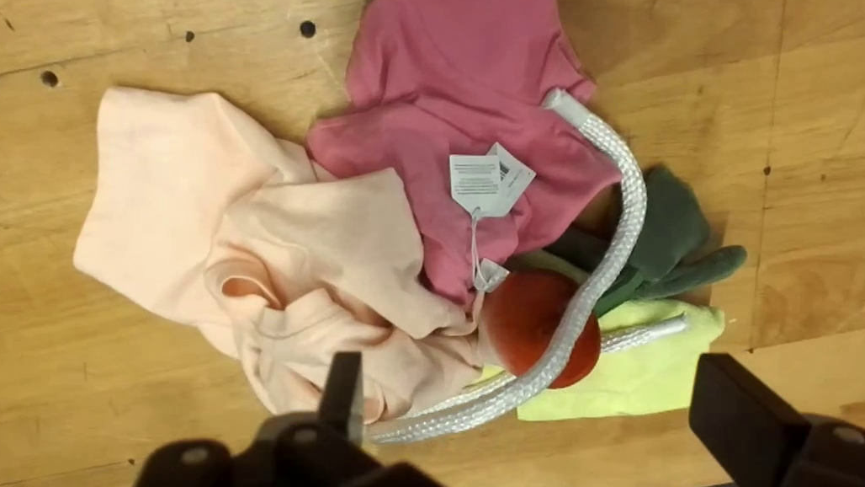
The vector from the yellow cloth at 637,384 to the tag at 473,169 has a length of 20.0 cm.
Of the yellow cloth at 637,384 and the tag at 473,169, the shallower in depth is the tag.
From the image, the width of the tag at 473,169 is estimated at 3.2 cm.
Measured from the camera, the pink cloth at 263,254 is 39.7 cm away.
